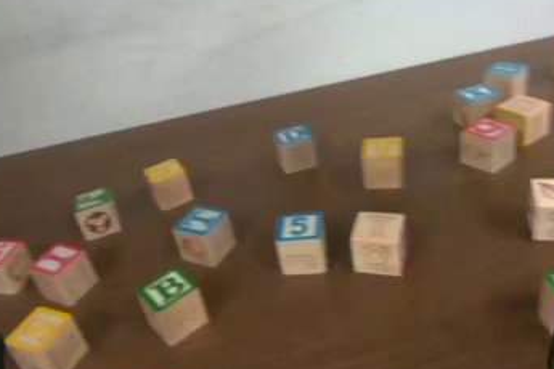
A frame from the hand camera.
Q: Where along the depth axis is the blue-lettered cube at pixel (x=301, y=227), counting from the camera? In inches, please. A rough figure will do.
A: 14 inches
Q: Does the blue-lettered cube at pixel (x=301, y=227) fit in 0.56 inches of space side to side? True or false?
A: false
Q: distance camera the green block at pixel (x=172, y=286)
In inches, please. A rough figure will do.
A: 13 inches
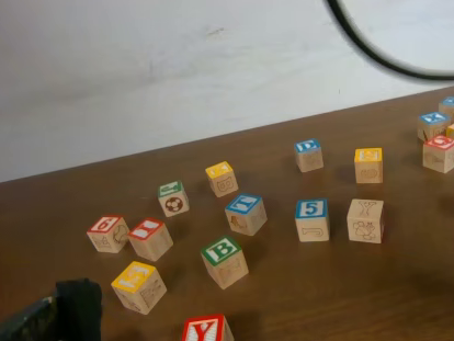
Q: Where along the depth axis is the green block at pixel (x=224, y=249), counting from the camera? In inches, please. A rough figure will do.
A: 13 inches
Q: distance camera the blue-lettered cube at pixel (x=246, y=212)
In inches, please. A rough figure will do.
A: 14 inches
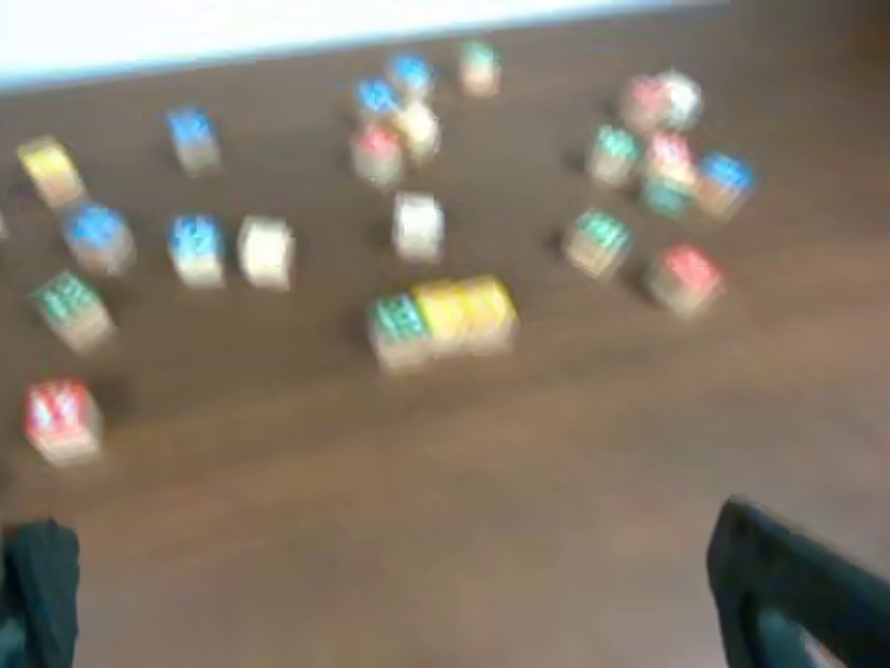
Q: Where along the depth axis is the blue-lettered cube at pixel (x=195, y=232), counting from the camera? In inches, please. A rough figure will do.
A: 17 inches
Q: distance camera the green block at pixel (x=397, y=314)
In inches, please. A rough figure will do.
A: 16 inches
